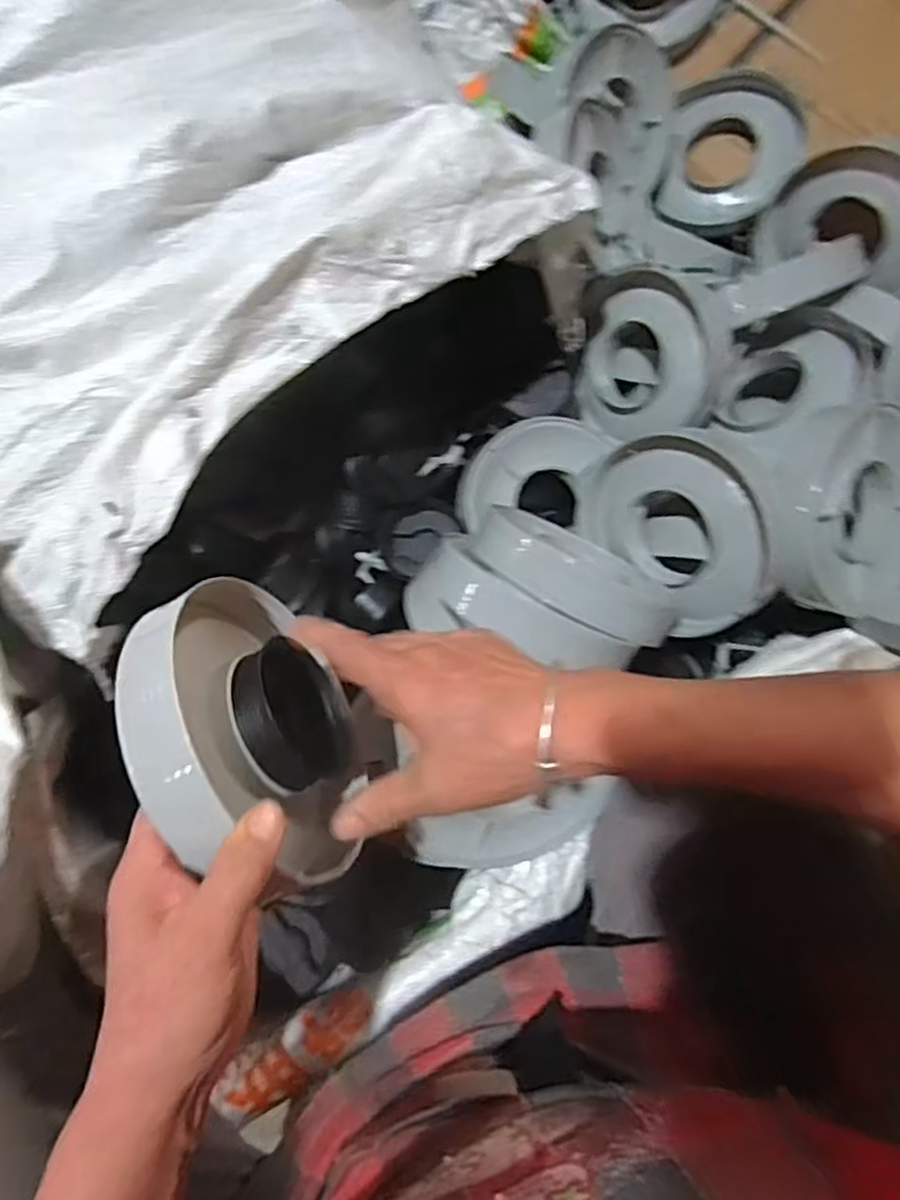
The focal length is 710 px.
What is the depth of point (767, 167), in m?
0.73
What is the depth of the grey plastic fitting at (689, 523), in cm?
56.5
